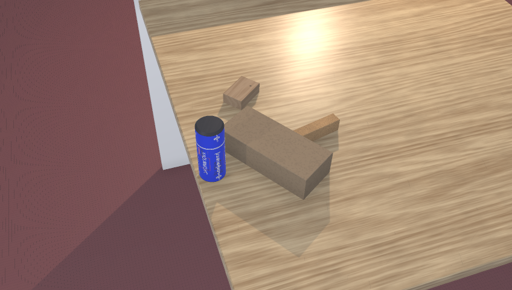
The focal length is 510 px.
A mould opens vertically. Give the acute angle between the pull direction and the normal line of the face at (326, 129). About 90°.
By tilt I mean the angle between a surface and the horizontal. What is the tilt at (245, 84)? About 0°.
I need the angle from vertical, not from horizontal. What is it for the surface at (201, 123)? About 90°.
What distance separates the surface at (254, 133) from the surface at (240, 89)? About 177 mm.
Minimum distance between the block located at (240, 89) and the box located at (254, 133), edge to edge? About 50 mm.
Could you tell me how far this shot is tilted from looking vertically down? About 44°.
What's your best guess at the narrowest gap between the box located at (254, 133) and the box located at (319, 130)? About 11 mm.
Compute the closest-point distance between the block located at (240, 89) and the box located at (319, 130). About 143 mm.
